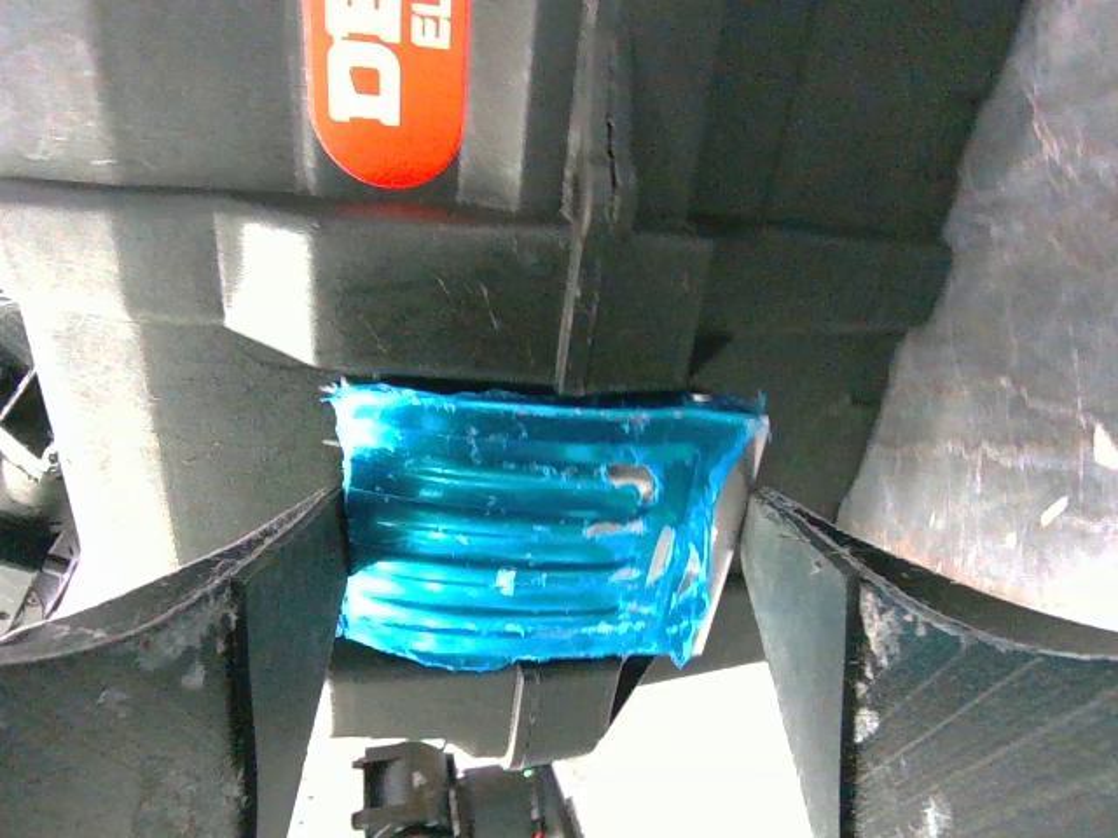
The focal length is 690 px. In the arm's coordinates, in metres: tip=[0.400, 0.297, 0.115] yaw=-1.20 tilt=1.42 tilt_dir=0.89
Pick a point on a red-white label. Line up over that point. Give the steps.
Red-white label: at (386, 60)
Where the gripper would land: (935, 501)
Gap right in the image ≈ 0.043 m, after correcting for the viewing angle (in raw pixels, the point is left of the landing spot)
Gap up in the image ≈ 0.068 m
Image right, in the arm's axes = (cos(yaw), sin(yaw)) = (cos(-1.20), sin(-1.20)) = (0.362, -0.932)
Image up, in the arm's axes = (-sin(yaw), cos(yaw)) = (0.932, 0.362)
Move = gap right × image right + gap up × image up = 0.043 × (0.362, -0.932) + 0.068 × (0.932, 0.362) = (0.079, -0.015) m
Goal = tip + move = (0.400, 0.297) + (0.079, -0.015) = (0.479, 0.282) m
Distance to move = √(0.079² + (-0.015)²) = 0.080 m
Lined up to begin with (within 0.02 m)? 0.080 ≥ 0.02, so no
